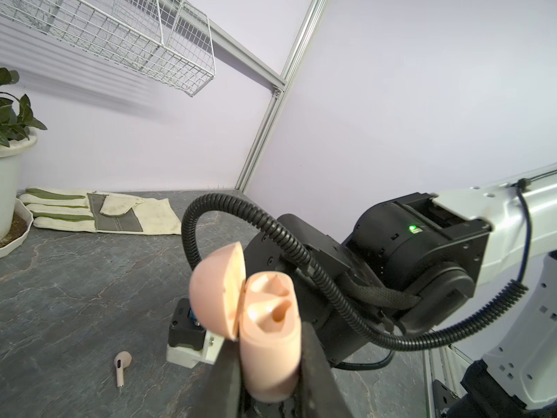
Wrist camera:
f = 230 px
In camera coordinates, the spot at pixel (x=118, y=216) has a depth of 0.44 m.
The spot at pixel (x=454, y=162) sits 0.64 m from the camera.
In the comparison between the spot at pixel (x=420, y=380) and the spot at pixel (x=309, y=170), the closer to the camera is the spot at pixel (x=420, y=380).
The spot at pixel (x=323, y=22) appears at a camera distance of 0.77 m.
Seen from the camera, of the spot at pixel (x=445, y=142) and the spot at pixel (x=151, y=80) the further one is the spot at pixel (x=445, y=142).
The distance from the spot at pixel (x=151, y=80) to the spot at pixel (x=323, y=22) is 0.60 m.
